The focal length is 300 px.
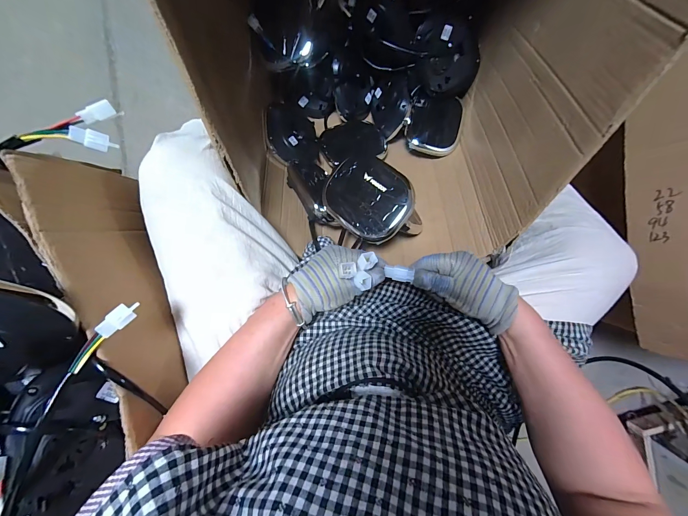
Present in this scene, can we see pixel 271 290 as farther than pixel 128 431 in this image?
Yes

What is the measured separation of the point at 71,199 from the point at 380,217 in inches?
14.32

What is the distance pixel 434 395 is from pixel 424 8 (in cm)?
63.9

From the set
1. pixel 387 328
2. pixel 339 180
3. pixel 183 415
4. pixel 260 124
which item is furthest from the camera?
pixel 260 124

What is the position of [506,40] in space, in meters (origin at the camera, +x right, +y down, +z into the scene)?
(0.284, -0.379, 0.517)

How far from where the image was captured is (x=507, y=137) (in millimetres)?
490

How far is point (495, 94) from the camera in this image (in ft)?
1.785

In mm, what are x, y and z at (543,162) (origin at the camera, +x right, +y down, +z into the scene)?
(267, -128, 397)

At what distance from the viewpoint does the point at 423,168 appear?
2.156 feet

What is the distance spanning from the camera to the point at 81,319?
0.264 metres

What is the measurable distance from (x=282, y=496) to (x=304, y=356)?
173mm

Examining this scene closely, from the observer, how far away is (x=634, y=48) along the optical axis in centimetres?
28.2

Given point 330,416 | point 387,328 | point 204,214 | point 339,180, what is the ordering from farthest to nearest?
point 339,180, point 387,328, point 204,214, point 330,416

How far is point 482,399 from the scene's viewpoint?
0.379 metres

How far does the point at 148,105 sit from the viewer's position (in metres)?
0.734

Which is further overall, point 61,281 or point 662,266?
point 662,266

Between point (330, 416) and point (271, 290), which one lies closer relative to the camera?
point (330, 416)

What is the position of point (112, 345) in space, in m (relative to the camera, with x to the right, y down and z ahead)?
(-0.219, 0.083, 0.280)

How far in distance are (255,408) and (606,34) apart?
0.547m

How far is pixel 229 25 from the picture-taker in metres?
0.487

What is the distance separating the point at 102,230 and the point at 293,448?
1.016 ft

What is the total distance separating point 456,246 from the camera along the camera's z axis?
52.2cm

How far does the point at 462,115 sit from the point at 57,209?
0.704 meters
